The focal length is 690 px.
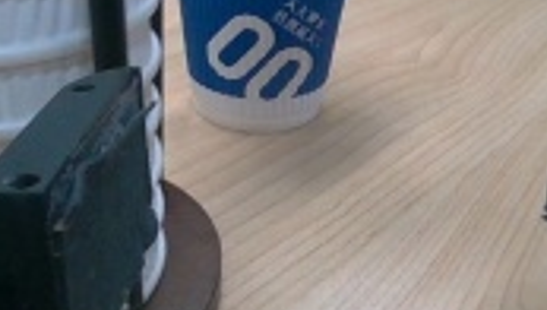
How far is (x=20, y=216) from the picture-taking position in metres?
0.075

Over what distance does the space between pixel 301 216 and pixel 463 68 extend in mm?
162

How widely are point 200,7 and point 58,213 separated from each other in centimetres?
19.4

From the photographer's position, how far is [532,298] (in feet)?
0.674

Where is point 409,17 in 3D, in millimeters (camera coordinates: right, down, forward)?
(84, -85, 417)

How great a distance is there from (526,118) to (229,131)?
13.6cm

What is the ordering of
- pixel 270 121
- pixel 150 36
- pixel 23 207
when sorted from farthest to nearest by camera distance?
pixel 270 121 → pixel 150 36 → pixel 23 207

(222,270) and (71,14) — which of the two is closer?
(71,14)

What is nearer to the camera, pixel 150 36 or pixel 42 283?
pixel 42 283

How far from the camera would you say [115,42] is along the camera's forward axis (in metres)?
0.127

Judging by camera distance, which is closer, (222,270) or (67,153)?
(67,153)

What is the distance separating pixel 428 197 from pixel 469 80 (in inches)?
4.51

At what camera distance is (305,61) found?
27.2 centimetres

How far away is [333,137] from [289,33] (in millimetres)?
50

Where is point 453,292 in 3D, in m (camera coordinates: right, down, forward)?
(0.055, 0.041, 0.207)

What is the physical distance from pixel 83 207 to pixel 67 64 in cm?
5.9

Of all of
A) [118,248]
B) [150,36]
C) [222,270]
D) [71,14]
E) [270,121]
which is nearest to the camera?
[118,248]

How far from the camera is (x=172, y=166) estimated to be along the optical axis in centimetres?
26.1

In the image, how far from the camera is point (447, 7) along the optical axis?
0.437 meters

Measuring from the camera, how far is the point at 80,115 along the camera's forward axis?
0.091 metres

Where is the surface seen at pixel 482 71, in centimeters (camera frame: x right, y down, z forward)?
(10.9, -4.4, 35.3)

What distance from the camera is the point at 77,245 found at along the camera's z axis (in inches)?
3.21

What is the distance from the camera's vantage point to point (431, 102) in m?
0.318
